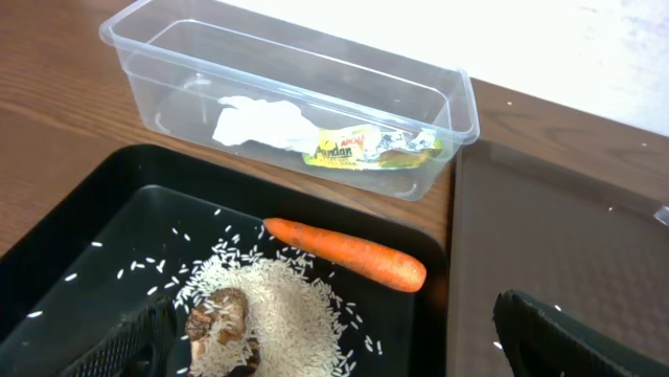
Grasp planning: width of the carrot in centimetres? 2.3 cm
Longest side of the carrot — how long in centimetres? 13.1 cm
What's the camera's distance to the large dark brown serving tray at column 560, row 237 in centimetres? 36.3 cm
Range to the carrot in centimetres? 26.4 cm
